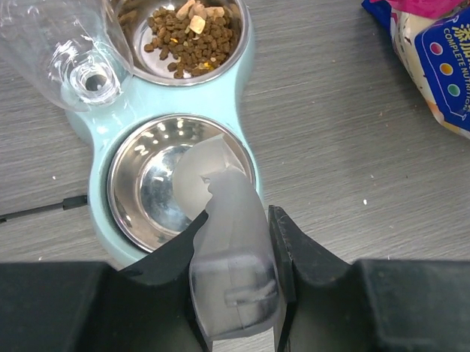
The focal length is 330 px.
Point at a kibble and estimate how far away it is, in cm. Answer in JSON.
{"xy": [194, 36], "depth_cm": 31.8}
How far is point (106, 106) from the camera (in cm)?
26.5
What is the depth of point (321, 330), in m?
0.05
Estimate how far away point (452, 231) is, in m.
0.35
